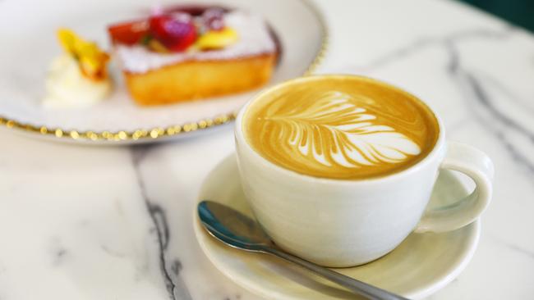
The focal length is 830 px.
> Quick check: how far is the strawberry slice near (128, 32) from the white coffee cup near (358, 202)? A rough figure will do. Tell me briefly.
Looks like 27 centimetres.
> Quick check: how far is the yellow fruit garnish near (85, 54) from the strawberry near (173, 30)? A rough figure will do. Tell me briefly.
Looks like 6 centimetres.
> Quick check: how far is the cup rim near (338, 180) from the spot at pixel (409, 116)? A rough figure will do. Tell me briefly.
Looks like 6 centimetres.
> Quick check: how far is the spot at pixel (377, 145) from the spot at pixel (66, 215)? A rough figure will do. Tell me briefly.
Looks like 17 centimetres.
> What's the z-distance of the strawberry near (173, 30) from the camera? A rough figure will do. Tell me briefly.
Depth: 53 centimetres.
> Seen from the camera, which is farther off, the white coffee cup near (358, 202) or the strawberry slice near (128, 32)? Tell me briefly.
The farther one is the strawberry slice.
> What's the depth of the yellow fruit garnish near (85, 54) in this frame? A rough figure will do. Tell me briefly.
Around 54 centimetres.
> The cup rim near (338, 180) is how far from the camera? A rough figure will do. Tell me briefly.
Maybe 35 centimetres.
